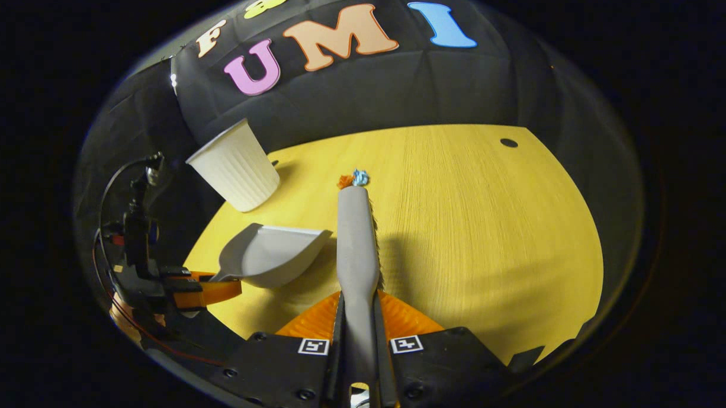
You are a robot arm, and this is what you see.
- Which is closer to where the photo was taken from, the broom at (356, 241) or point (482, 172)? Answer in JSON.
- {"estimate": "broom at (356, 241)"}
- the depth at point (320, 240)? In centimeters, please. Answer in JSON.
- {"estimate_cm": 26.9}
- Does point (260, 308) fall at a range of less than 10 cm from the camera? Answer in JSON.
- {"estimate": false}
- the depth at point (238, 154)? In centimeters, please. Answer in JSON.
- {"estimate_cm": 42.1}
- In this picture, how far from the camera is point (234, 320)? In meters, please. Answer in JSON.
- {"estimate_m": 0.236}
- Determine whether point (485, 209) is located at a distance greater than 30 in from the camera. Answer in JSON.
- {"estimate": false}
